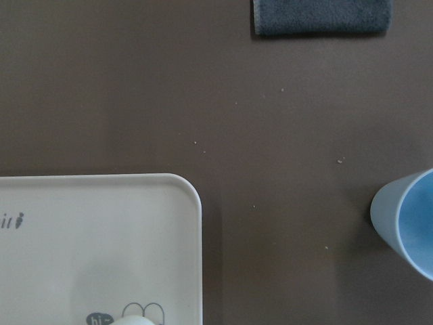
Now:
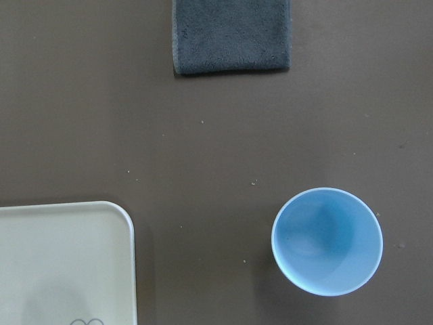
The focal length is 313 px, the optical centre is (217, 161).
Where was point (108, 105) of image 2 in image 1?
[173, 67]
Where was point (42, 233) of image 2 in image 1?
[95, 206]
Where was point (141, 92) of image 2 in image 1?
[212, 54]
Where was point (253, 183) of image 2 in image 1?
[340, 161]
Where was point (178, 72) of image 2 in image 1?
[257, 32]
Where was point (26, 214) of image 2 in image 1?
[78, 184]
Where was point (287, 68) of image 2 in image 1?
[387, 32]
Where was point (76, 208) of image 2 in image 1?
[135, 180]
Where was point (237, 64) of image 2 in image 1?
[328, 25]
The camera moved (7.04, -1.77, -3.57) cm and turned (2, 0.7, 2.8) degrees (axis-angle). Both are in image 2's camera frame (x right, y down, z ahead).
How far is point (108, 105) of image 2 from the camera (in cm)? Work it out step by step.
Same point in image 1: (173, 67)
Lens distortion: small
Corrected for the turn = (173, 67) rotated by (-2, -0.7, -2.8) degrees = (165, 81)
Disparity in x = 165 − 108 = 57 px
Pixels from centre = 165 − 217 = -52 px
Depth = (focal length × move right − pixels from centre × move ahead) ÷ disparity = (313 × 7.04 − (-52) × (-3.57)) ÷ 57 = (2203.52 − 185.64) ÷ 57 = 2017.88 ÷ 57 = 35.4 cm
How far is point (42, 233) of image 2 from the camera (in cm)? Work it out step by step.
Same point in image 1: (95, 206)
Lens distortion: small
Corrected for the turn = (95, 206) rotated by (-2, -0.7, -2.8) degrees = (92, 224)
Disparity in x = 92 − 42 = 50 px
Pixels from centre = 92 − 217 = -125 px
Depth = (focal length × move right − pixels from centre × move ahead) ÷ disparity = (313 × 7.04 − (-125) × (-3.57)) ÷ 50 = (2203.52 − 446.25) ÷ 50 = 1757.27 ÷ 50 = 35.1 cm
